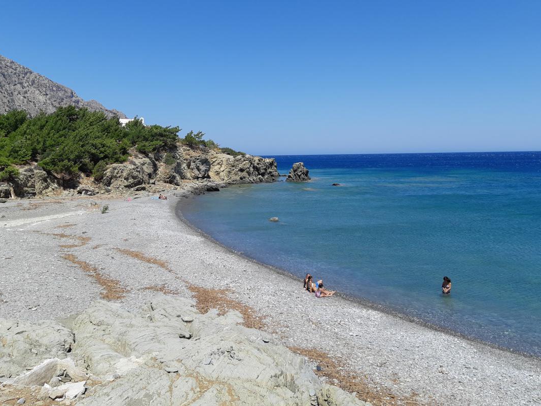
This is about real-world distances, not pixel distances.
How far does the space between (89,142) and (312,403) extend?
51386mm

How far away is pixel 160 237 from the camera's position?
27.4m

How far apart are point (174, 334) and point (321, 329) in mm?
6389

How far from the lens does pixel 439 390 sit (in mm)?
10437

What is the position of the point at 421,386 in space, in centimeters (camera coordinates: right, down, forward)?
(464, 563, 1060)

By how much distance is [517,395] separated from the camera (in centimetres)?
1037

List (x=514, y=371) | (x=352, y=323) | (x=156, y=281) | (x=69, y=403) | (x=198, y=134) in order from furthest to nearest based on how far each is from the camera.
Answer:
(x=198, y=134)
(x=156, y=281)
(x=352, y=323)
(x=514, y=371)
(x=69, y=403)

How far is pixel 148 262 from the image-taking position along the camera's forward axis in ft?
69.8

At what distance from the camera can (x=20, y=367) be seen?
25.7 feet

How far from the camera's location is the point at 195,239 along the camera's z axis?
27858 mm

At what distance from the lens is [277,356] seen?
890cm

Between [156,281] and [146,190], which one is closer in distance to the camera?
[156,281]

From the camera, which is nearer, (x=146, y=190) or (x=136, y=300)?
(x=136, y=300)

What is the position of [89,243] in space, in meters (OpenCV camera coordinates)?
(-12.44, 2.82, 24.27)

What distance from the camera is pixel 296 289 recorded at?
18537 millimetres

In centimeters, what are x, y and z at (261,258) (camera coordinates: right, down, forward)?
(-61, 398, 2492)

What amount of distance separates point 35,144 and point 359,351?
45.5m

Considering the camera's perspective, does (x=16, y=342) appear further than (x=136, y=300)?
No

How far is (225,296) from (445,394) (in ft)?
32.6

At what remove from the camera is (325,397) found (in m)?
7.70

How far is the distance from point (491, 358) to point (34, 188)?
4490cm

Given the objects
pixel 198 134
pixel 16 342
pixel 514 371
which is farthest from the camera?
pixel 198 134

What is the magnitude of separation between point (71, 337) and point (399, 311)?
535 inches
